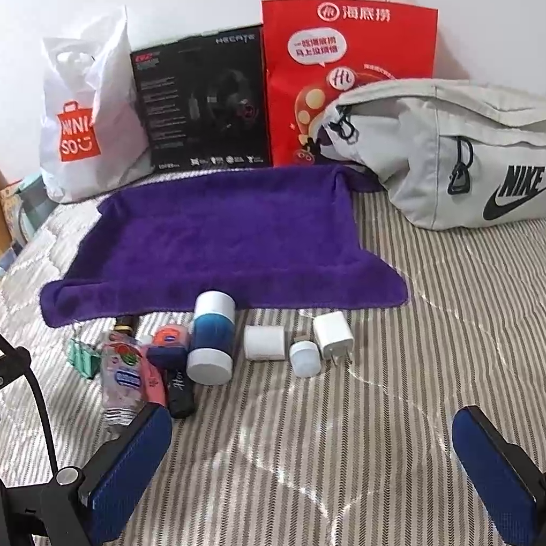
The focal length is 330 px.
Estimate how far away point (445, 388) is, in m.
0.253
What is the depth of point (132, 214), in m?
0.411
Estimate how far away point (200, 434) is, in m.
0.231
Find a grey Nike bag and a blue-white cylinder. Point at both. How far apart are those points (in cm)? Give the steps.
Grey Nike bag: at (465, 153), depth ≈ 30.0 cm
Blue-white cylinder: at (209, 361), depth ≈ 23.7 cm
Difference in the image plane ≈ 32.1 cm
Depth difference = 30.0 - 23.7 = 6.3 cm
Distance = √(difference in the image plane² + depth difference²) = √(32.1² + 6.3²) = 32.7 cm
